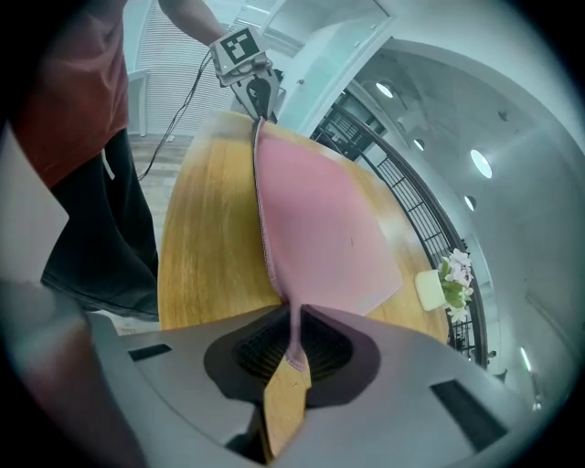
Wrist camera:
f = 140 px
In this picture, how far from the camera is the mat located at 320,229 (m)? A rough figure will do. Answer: 0.21 m.
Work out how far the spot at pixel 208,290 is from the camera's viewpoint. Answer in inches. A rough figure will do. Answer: 4 in.
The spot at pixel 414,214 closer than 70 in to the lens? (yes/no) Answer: No.
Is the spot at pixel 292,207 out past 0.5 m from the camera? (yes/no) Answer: No.
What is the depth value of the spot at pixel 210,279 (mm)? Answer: 113 mm.
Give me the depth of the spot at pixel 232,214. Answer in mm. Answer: 156 mm.
